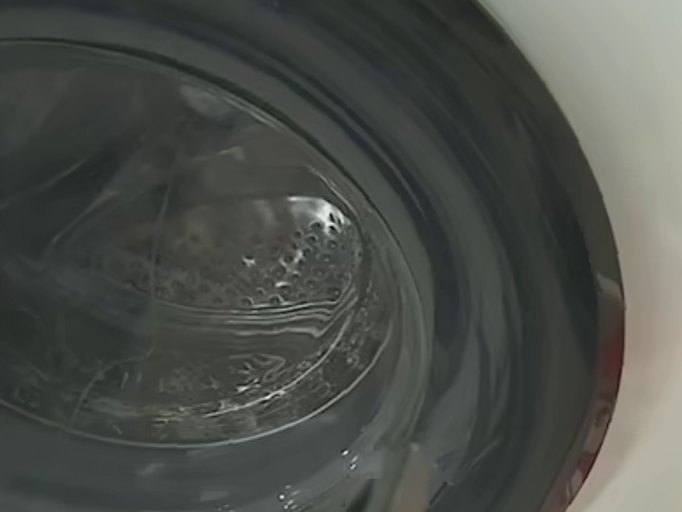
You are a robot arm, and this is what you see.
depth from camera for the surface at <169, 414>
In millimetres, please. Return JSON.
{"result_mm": 567}
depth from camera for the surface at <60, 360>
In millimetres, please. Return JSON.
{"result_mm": 545}
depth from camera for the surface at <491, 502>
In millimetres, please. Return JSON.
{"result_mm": 476}
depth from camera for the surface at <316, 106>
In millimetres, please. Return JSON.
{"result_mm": 419}
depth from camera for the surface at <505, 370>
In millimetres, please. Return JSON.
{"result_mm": 447}
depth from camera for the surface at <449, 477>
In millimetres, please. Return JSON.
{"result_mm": 477}
